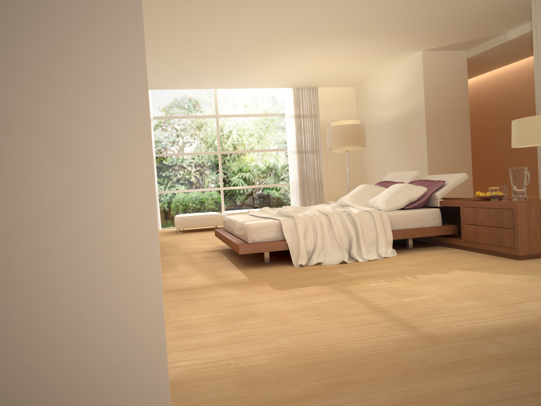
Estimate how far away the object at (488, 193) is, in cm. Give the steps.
Edges: (475, 193), (502, 193)
Physical size ~ 29.1 cm
Size in the image = 502 - 475 = 27 px
Focal length ~ 470 px
Depth = focal length * physical size / size in the image = 470 * 29.1 / 27 = 506.6 cm
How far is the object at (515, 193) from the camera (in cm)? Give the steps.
Edges: (512, 184), (513, 201)
Physical size ~ 16.3 cm
Size in the image = sqrt((513 - 512)**2 + (201 - 184)**2) = 17 px
Depth = focal length * physical size / size in the image = 470 * 16.3 / 17 = 450.6 cm
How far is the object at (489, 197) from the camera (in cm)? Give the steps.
Edges: (475, 197), (503, 196)
Physical size ~ 29.9 cm
Size in the image = sqrt((503 - 475)**2 + (197 - 196)**2) = 28 px
Depth = focal length * physical size / size in the image = 470 * 29.9 / 28 = 501.9 cm
